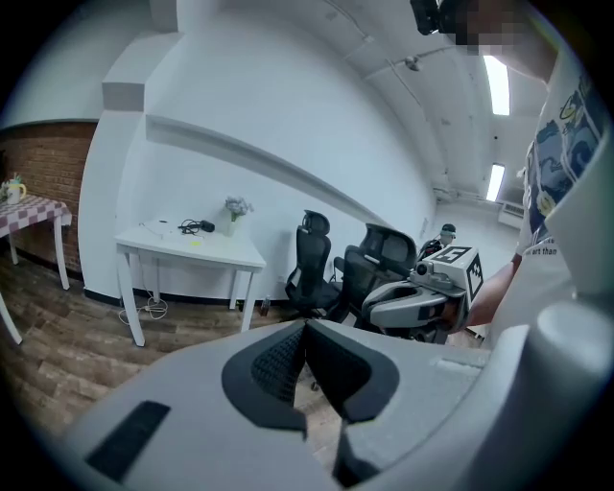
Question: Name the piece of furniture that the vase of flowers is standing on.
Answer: A white table

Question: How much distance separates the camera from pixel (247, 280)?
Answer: approximately 1.43 m

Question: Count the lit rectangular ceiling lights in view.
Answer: Two

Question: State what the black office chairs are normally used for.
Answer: They are used for sitting on, usually at a desk.

